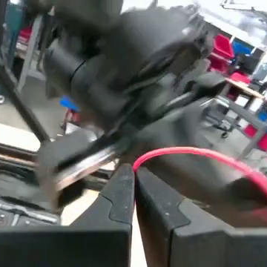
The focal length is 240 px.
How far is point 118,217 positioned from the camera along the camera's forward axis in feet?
0.201

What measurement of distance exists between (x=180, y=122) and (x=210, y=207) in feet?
0.193

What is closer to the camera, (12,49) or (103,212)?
(103,212)

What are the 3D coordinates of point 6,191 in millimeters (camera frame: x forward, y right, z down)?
(456, -252, 115)

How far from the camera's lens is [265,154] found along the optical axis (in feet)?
10.565

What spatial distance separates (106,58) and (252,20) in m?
5.114

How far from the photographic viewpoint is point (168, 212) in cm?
6.6

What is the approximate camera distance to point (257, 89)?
3765mm

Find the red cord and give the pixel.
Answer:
(170, 151)

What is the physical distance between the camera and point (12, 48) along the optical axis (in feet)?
6.652

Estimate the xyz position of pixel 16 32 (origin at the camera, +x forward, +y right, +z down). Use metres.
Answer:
(1.934, -0.984, -0.853)

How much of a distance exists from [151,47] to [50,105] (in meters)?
2.547

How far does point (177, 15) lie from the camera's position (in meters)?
0.166

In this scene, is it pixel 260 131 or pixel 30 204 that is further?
pixel 260 131

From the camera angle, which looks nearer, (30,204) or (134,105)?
(134,105)

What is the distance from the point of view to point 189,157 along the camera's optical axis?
0.163m

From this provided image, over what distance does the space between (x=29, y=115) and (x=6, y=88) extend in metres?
0.067

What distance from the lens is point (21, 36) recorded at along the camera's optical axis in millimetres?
2154
